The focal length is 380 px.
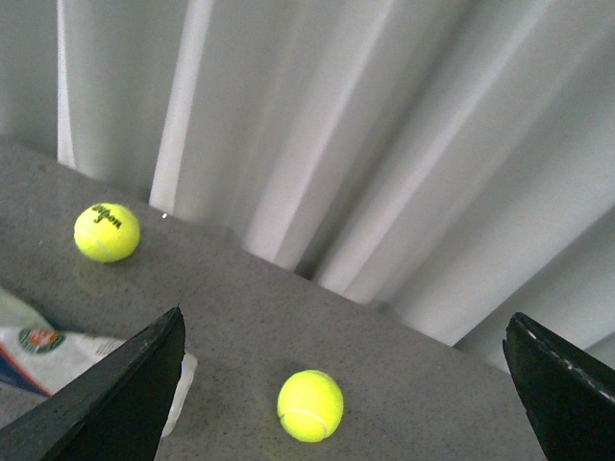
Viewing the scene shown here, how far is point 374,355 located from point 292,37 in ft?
1.35

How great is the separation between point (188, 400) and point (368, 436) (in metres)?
0.20

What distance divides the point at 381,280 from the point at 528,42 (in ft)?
1.12

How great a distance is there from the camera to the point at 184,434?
35.7 cm

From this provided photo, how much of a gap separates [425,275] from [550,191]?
0.20 meters

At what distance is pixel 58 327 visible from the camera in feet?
1.26

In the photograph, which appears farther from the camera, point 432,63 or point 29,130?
point 29,130

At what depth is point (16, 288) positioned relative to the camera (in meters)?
0.40

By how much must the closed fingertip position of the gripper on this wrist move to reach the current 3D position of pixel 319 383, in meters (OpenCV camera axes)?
(0.003, 0.127, 0.283)

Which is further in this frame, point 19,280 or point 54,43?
point 54,43

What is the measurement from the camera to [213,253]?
1.802 ft

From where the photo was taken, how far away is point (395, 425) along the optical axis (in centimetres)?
45.8

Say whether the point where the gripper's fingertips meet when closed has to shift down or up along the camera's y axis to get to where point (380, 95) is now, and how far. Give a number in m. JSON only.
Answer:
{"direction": "up", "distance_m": 0.174}

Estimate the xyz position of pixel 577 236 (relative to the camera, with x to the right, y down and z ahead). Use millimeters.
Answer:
(324, 2, 457)

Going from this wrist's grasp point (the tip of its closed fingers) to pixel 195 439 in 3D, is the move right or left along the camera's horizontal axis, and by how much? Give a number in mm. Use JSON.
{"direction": "left", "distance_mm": 114}

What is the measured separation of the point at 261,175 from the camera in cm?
51.9

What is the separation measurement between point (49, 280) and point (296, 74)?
1.179 feet

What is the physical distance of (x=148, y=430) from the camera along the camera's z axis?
0.272 ft

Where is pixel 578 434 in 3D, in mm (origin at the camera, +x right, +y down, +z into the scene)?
(54, 40, 76)

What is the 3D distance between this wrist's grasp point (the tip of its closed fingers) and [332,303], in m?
0.48

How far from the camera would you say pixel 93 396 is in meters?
0.07

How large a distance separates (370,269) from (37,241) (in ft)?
1.38

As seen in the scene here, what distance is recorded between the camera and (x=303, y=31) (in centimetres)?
40.9

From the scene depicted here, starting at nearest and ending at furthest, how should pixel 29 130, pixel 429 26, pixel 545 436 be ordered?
pixel 545 436 < pixel 429 26 < pixel 29 130

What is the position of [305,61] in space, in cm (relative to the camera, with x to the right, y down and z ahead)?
(-0.3, -19.3, 42.4)

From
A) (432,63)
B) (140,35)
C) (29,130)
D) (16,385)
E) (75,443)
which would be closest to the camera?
(75,443)

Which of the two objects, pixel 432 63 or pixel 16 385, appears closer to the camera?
pixel 16 385
